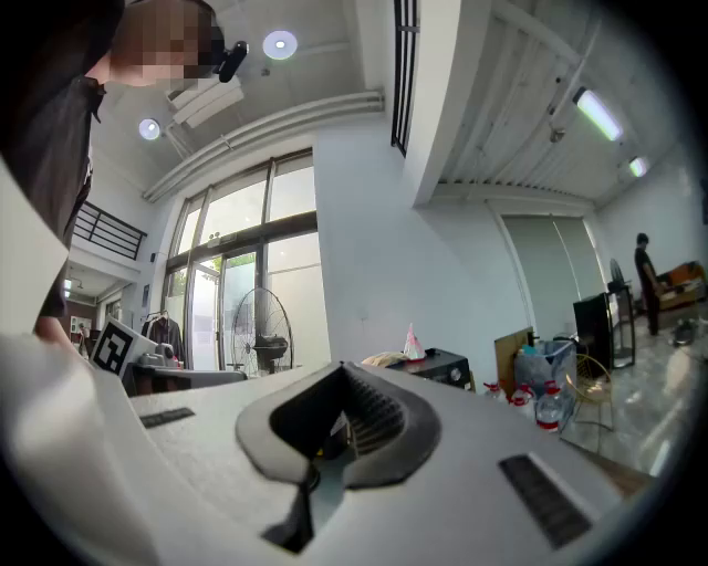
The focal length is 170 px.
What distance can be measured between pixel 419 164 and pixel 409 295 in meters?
1.31

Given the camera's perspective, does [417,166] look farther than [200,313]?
No

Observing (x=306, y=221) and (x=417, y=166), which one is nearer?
(x=417, y=166)

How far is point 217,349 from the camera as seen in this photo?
201.4 centimetres

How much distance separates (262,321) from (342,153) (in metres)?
2.75

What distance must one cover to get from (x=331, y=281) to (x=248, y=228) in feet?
5.80

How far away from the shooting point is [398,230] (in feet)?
5.85

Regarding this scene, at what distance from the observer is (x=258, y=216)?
2494 millimetres

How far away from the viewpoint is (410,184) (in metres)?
1.70

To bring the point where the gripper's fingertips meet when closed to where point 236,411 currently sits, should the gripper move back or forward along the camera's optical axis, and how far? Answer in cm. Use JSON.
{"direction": "back", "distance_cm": 5.6}

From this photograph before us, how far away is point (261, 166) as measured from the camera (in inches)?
111.86

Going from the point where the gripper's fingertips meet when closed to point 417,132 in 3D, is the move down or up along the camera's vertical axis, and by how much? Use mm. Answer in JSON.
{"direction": "up", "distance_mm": 1427}

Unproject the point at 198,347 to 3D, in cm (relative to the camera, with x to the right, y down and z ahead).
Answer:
(-240.0, 107.6, 205.7)

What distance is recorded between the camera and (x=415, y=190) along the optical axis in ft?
5.34

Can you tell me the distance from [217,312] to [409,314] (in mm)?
2674

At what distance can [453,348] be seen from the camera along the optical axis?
142.8 centimetres

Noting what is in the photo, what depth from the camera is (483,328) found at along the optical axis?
1423 millimetres

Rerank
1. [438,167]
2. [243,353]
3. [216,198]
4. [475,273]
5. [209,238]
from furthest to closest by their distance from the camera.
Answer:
[216,198]
[209,238]
[243,353]
[475,273]
[438,167]

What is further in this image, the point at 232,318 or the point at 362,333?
the point at 232,318

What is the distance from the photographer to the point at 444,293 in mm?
1568

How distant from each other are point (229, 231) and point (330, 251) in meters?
2.06

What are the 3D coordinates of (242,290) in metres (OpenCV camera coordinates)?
(-1.523, 0.129, 2.210)

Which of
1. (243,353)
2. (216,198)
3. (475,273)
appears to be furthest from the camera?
(216,198)

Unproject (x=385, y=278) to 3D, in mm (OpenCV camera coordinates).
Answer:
(397, -35, 1680)

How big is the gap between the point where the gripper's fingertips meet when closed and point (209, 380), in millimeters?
160

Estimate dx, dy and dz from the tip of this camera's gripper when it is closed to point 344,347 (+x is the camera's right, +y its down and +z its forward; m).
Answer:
(-0.015, 0.598, 1.459)

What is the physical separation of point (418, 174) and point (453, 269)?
105.7 cm
